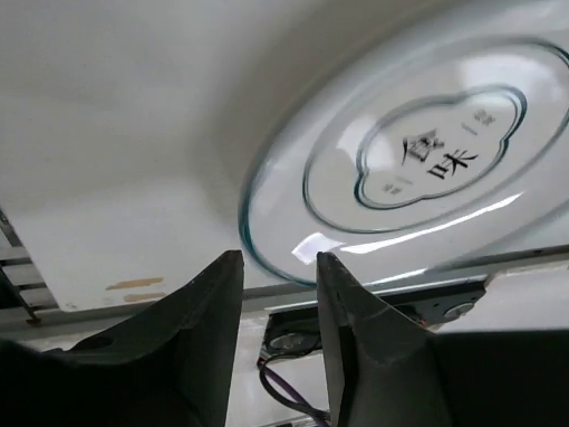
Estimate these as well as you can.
> is the white teal-rimmed plate at 436,151 closer than 0.16 m to the camera
(Y/N)
N
> Which is the far one, the point at 167,43 or the point at 56,338?
the point at 56,338
> For the point at 360,322 and the point at 556,169, which is farther from the camera?
the point at 556,169
> Find the distance between the point at 269,220 and the camera.
0.235 m
> From where this photo was taken, how far away is the point at 181,180?
0.195 m
> How far apart, point to point, are the white teal-rimmed plate at 436,151 and the point at 56,338?
0.266 m
> how far is the point at 556,169 from the point at 21,79 in real life
0.277 m
> In this picture, how far from the camera is the point at 21,79?
0.141 m
